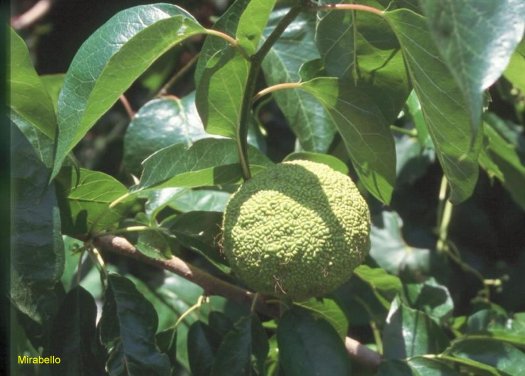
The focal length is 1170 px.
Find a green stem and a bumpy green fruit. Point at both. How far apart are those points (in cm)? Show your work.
Green stem: pixel (252, 85), depth ≈ 82.0 cm
Bumpy green fruit: pixel (296, 230), depth ≈ 77.6 cm
Difference across the image ≈ 10.5 cm
Depth difference = 82.0 − 77.6 = 4.4 cm
Total distance = √(difference across the image² + depth difference²) = √(10.5² + 4.4²) = 11.4 cm
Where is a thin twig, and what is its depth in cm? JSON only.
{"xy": [221, 290], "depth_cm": 89.6}
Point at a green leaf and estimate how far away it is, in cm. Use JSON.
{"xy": [34, 241], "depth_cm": 79.4}
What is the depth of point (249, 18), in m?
0.783
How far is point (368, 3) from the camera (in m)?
0.822
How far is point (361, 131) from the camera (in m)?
0.834
